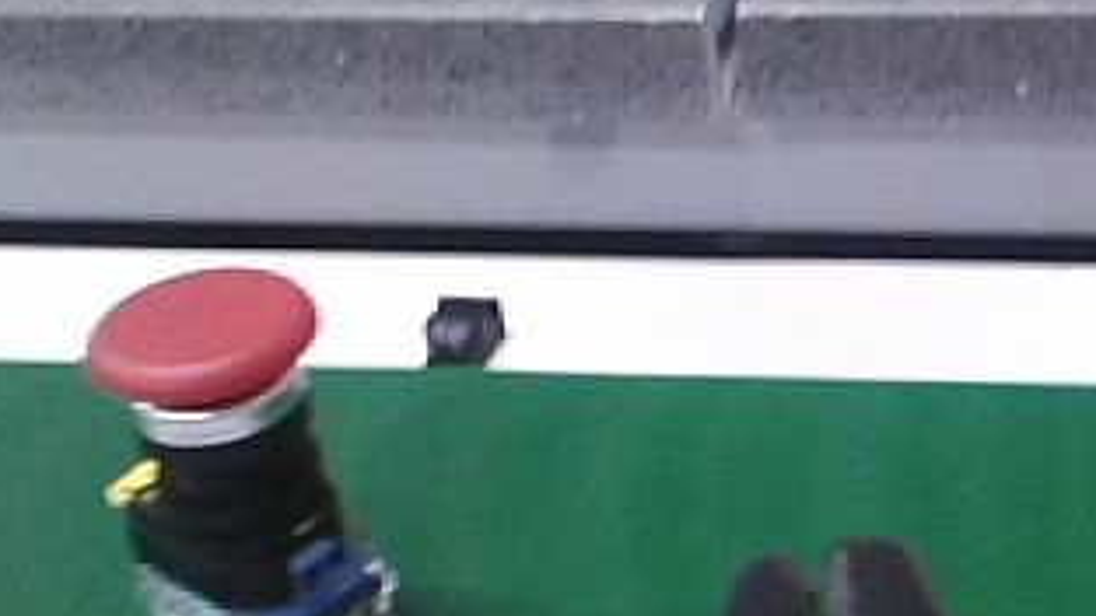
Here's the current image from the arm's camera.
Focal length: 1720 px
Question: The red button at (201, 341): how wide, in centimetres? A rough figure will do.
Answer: 4 cm.

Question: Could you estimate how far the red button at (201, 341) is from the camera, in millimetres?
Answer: 280 mm.

